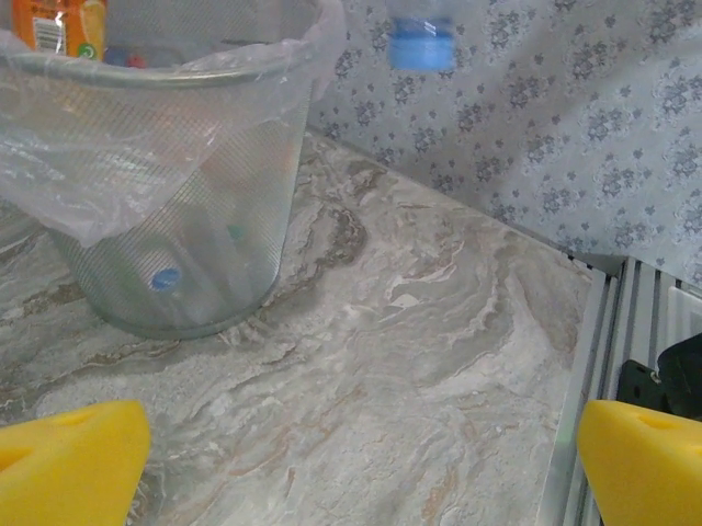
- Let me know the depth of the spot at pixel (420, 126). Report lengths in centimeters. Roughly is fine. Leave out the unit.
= 71
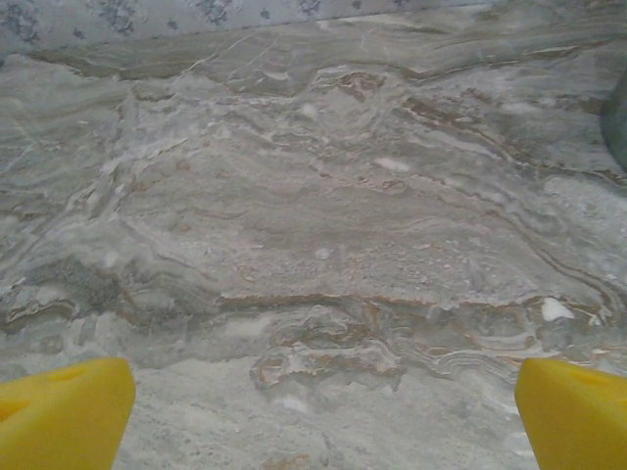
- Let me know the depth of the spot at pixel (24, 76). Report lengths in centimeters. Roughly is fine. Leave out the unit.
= 45
